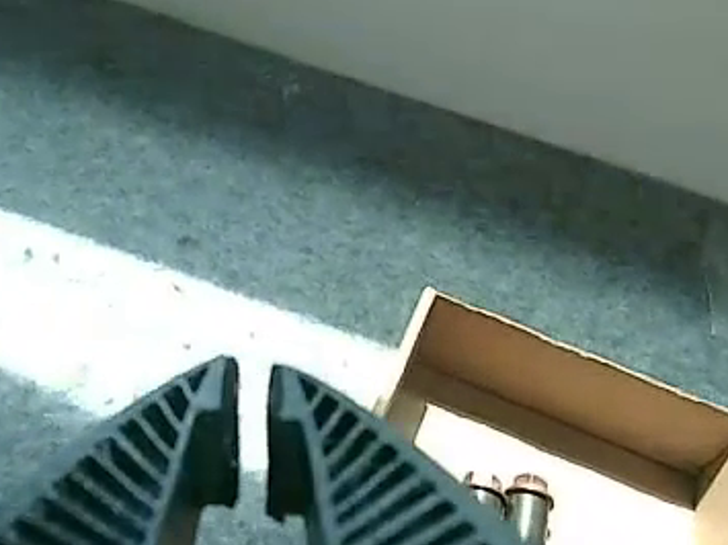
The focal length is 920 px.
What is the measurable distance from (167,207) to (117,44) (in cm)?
12.6

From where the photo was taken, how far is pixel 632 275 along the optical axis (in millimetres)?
479

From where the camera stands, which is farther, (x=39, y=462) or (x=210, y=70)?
(x=210, y=70)

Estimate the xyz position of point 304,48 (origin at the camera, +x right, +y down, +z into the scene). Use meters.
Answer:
(-0.037, -0.142, 0.574)

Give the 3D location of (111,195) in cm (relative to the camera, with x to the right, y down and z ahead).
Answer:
(-12.1, -3.7, 43.6)

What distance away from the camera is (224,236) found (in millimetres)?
436

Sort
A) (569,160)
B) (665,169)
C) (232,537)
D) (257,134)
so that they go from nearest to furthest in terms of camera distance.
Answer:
(232,537) → (257,134) → (569,160) → (665,169)

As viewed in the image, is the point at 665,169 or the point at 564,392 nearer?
the point at 564,392

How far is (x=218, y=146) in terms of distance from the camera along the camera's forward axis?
0.474 meters

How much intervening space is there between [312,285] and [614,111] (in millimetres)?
235

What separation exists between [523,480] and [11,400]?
204mm

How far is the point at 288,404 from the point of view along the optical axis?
0.379ft

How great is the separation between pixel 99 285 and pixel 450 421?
0.163 meters

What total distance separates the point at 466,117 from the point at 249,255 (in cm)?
17.2

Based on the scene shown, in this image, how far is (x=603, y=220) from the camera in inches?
19.72

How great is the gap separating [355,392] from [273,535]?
0.240ft

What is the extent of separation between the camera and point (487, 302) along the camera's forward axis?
44.6 cm

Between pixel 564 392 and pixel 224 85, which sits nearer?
pixel 564 392

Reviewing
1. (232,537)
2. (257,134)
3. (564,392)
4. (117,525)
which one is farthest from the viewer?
(257,134)

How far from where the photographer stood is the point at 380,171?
0.489m

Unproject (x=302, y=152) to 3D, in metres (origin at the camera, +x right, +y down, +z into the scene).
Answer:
(-0.032, -0.063, 0.484)

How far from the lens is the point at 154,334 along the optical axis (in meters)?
0.393

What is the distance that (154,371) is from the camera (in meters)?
0.383
